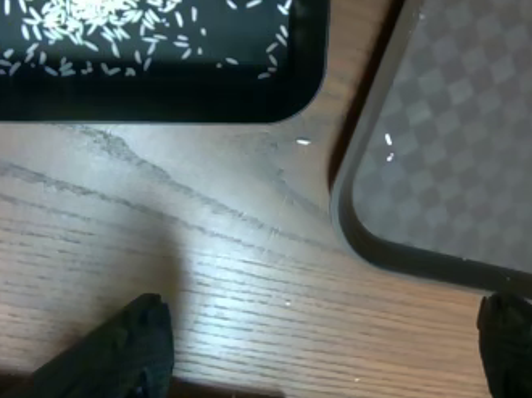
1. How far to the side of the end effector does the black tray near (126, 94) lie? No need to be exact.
Left: 9 cm.
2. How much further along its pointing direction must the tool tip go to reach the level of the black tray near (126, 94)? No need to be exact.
15 cm.
